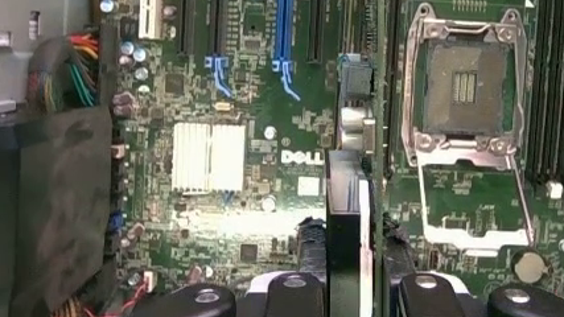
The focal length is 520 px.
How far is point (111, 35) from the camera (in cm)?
31.3
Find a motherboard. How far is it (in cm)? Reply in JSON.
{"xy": [241, 32], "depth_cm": 32.6}
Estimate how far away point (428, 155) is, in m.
0.321
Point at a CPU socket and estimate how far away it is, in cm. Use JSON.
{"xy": [461, 111], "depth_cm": 32.9}
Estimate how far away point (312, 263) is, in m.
0.125
